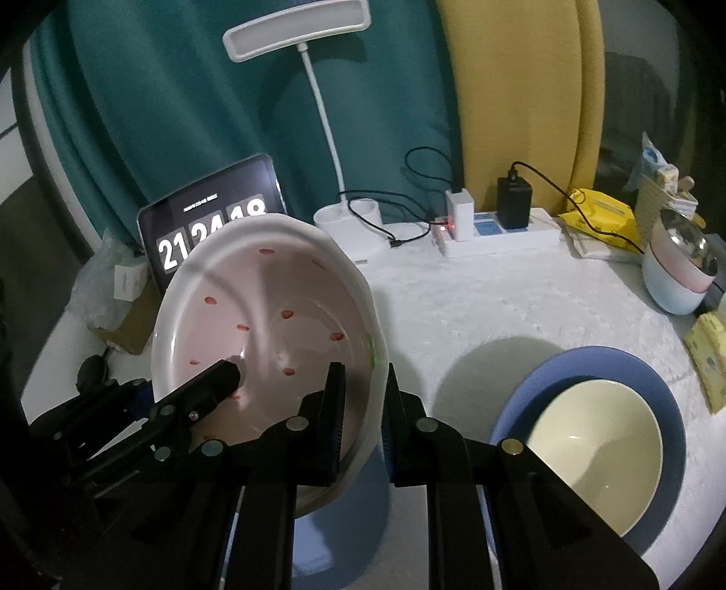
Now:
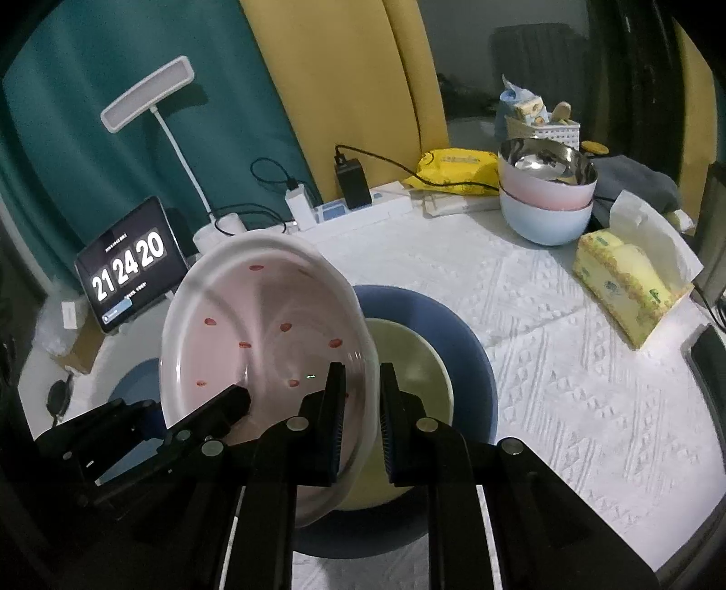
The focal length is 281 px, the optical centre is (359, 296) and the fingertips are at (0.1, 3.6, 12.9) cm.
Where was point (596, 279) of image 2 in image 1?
[701, 354]
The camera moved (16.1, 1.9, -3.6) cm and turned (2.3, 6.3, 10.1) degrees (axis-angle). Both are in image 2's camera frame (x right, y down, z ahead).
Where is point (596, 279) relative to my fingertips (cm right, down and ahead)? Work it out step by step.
Same point in image 1: (701, 354)
Lens distortion: too large to triangulate
Estimated depth ≈ 19.6 cm
Right of the camera ≈ 22.8 cm
Down from the camera ≈ -1.6 cm
From the fingertips = (right, down, depth) − fingertips = (22.8, -1.6, 19.6) − (0.1, 3.6, 12.9) = (22.7, -5.2, 6.7) cm
Is that point where the fingertips would close? no
